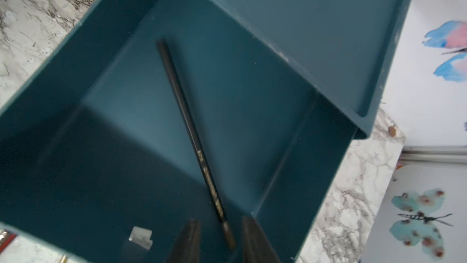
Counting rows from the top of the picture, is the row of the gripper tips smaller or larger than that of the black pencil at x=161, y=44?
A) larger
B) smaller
A
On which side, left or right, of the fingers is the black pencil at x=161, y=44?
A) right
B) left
B
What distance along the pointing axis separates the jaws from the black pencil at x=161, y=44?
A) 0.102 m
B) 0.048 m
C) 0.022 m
A
